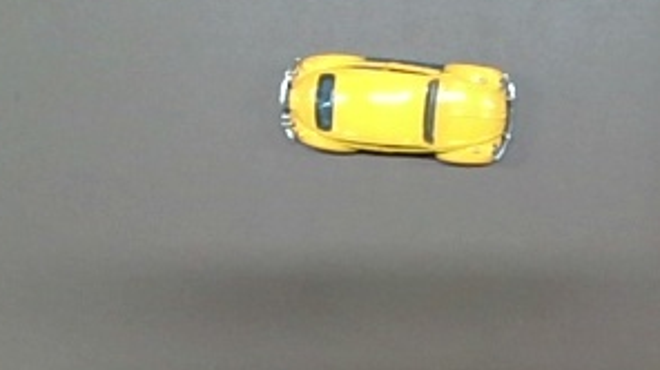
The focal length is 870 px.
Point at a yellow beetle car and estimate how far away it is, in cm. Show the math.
Location: (346, 103)
Edge pixels: (281, 100), (508, 117)
Size in the image = √((508 - 281)² + (117 - 100)²) = 228 px
True size ≈ 11.0 cm
Depth = focal length · true size / size in the image = 870 · 11.0 / 228 = 42.0 cm
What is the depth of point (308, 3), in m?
0.421
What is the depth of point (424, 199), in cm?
44.2
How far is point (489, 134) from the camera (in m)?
0.413
